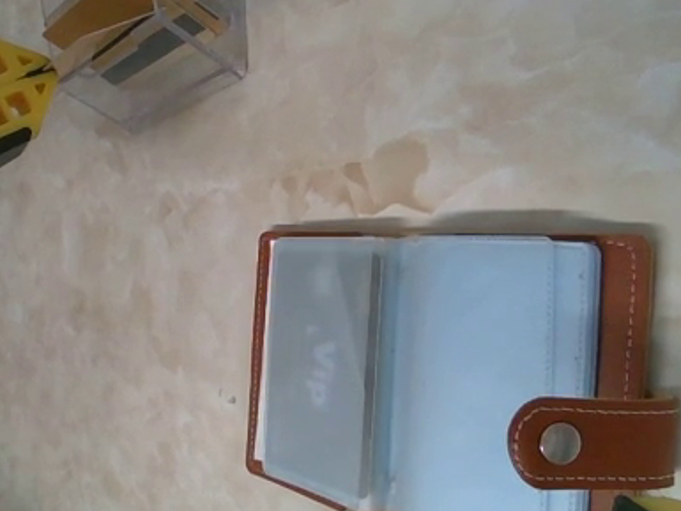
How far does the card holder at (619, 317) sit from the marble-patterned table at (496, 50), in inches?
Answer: 3.6 in.
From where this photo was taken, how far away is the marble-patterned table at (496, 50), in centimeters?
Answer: 22.8 cm.
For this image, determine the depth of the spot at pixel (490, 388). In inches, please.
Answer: 8.3 in.
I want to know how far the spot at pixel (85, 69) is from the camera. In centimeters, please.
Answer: 34.9 cm.
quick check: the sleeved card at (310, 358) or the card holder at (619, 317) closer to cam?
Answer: The card holder.
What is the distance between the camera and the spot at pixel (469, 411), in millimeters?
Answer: 215 mm.
